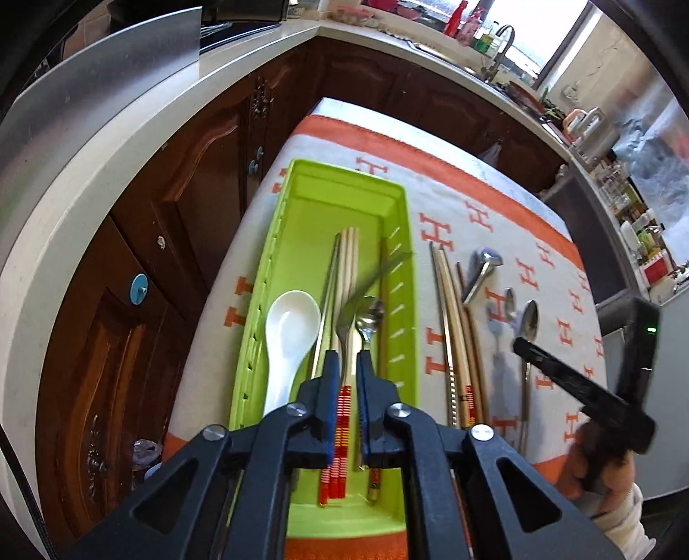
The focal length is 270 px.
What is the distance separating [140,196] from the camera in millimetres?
199

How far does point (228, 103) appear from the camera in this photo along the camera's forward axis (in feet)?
1.016

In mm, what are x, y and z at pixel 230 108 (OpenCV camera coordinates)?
(-184, -300, 326)

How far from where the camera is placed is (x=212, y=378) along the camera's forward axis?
0.173m

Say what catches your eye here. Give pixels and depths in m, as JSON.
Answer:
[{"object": "white spoon", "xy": [288, 331], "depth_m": 0.197}, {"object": "steel fork", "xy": [344, 318], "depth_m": 0.211}, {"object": "green tray", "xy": [327, 206], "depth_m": 0.271}, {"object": "chopsticks", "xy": [349, 258], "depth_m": 0.240}, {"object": "small steel spoon", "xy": [370, 316], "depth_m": 0.216}]

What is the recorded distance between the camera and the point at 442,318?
0.826 ft

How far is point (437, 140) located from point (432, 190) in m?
0.194

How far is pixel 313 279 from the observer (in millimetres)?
230

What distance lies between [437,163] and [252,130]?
1.261ft

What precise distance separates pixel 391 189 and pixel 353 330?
0.486ft

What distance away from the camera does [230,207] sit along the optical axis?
53.0 cm

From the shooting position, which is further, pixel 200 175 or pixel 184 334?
pixel 184 334

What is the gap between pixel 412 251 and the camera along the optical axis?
21.4 cm

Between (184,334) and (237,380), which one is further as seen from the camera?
(184,334)

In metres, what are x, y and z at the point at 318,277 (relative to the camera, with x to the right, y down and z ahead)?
(-0.022, -0.013, 0.232)

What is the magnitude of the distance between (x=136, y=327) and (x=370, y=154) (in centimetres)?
39.5

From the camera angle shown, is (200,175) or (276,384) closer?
(276,384)

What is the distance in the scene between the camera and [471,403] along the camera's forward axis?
216 mm
